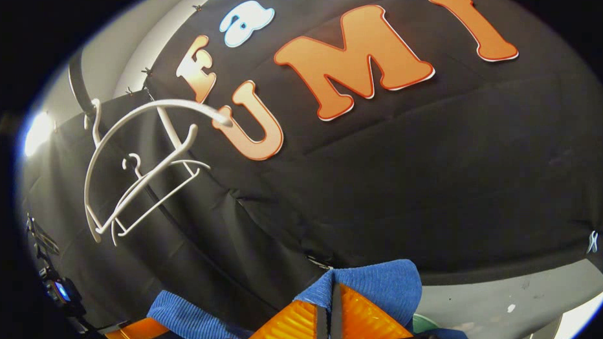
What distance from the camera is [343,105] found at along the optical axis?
58.2 centimetres

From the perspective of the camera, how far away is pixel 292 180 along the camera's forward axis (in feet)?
2.74

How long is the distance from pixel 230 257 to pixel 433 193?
1.01 m

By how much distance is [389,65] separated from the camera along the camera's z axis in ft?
1.52

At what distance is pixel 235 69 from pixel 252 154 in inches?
15.63

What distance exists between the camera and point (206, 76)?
0.72 m

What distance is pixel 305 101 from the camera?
24.66 inches

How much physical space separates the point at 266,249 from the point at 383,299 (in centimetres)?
100.1

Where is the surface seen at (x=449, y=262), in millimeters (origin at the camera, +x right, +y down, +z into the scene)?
(734, 505, 732)

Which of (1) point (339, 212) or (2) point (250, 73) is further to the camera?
(1) point (339, 212)

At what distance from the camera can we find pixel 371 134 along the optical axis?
594 mm

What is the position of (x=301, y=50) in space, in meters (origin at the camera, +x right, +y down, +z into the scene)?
(-0.011, -0.417, 0.541)

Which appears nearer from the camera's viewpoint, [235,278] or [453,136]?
[453,136]

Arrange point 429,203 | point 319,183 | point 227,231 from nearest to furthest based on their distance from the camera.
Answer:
1. point 429,203
2. point 319,183
3. point 227,231

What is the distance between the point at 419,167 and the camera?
1.884ft

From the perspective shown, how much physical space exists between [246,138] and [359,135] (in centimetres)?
43.6

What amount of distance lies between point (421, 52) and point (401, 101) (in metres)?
0.18

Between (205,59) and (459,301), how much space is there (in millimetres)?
1878

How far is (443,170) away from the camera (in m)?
0.54

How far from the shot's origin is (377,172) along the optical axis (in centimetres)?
65.5

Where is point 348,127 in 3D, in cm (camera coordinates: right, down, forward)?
(14.1, -14.9, 61.6)

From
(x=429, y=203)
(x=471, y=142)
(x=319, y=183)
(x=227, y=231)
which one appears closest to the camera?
(x=471, y=142)
